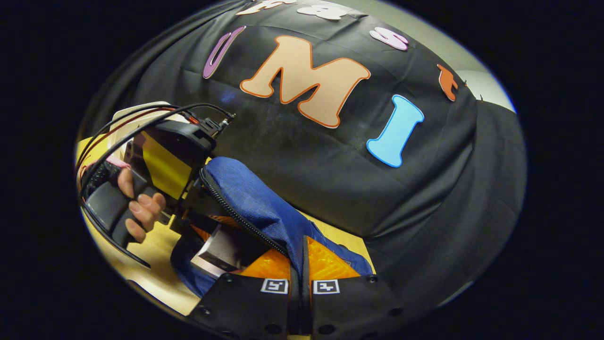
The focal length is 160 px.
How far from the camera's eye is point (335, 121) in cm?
45.7

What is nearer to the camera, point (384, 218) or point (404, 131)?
point (404, 131)

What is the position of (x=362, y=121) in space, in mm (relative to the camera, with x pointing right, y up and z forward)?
(200, 200, 448)

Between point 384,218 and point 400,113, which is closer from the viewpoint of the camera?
point 400,113

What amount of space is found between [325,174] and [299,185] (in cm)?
10.3

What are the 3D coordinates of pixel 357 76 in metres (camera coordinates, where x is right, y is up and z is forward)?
(0.182, 0.367, 0.377)

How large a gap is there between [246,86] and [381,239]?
2.996ft

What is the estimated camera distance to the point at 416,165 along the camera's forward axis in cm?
47.2

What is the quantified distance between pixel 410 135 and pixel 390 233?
49.4 centimetres

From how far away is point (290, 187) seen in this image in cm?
54.6

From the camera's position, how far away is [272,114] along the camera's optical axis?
46.7 cm

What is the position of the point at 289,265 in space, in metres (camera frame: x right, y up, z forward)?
(-0.008, -0.070, 0.085)

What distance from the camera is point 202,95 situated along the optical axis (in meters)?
0.460

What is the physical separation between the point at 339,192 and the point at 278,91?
44.7 cm

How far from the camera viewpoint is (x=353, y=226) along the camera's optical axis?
1.864 ft

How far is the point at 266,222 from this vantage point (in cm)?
10.6

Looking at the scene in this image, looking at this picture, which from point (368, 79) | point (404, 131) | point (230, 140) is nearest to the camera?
point (368, 79)

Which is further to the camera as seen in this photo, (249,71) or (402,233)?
(402,233)

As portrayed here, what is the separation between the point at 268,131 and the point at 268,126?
0.023m

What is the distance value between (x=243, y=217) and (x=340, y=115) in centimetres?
46.2

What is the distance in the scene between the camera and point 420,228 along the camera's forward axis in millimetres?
545

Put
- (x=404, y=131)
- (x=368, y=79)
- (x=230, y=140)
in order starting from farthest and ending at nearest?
(x=230, y=140), (x=404, y=131), (x=368, y=79)

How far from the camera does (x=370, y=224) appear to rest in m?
0.559
